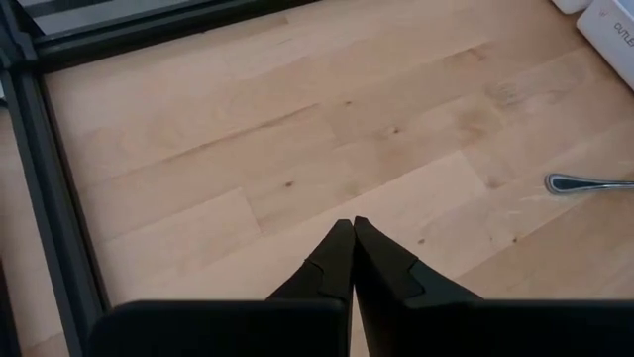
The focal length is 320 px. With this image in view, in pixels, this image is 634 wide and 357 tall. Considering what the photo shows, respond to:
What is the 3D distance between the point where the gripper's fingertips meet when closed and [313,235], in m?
0.145

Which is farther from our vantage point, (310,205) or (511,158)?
(511,158)

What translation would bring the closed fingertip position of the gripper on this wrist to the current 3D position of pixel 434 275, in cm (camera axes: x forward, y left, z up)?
(-4.2, -1.4, -0.1)

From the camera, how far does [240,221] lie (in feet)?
0.813

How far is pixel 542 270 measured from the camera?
26.7 centimetres

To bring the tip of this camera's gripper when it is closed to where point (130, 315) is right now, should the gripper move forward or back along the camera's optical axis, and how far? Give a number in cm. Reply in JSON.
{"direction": "back", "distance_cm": 7.5}

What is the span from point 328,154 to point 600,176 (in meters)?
0.269

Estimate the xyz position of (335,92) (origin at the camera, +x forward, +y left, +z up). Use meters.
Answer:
(0.302, -0.015, 0.084)

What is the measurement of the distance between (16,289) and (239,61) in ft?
0.788

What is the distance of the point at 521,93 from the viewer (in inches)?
13.10

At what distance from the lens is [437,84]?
32.1 centimetres

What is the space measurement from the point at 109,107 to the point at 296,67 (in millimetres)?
166

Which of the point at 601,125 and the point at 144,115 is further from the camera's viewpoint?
the point at 601,125

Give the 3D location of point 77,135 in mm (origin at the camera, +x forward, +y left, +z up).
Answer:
(255, 194, 37)

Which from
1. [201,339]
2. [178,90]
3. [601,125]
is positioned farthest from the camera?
[601,125]

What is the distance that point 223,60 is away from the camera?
0.976 ft

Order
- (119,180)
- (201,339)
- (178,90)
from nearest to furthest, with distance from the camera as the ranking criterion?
(201,339)
(119,180)
(178,90)

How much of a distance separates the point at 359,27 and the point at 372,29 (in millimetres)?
15

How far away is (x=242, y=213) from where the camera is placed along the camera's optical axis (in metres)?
0.250

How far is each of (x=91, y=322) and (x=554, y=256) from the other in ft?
1.155

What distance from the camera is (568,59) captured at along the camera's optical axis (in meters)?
0.360

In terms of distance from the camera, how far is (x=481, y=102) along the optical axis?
321mm

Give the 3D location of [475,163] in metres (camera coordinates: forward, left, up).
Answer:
(0.295, -0.144, 0.017)

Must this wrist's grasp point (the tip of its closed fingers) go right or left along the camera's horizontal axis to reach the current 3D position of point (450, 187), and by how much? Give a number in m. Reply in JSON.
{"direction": "right", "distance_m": 0.105}

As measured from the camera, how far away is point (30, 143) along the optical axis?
0.230 metres

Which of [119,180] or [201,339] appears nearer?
[201,339]

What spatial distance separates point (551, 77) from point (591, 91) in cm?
4.8
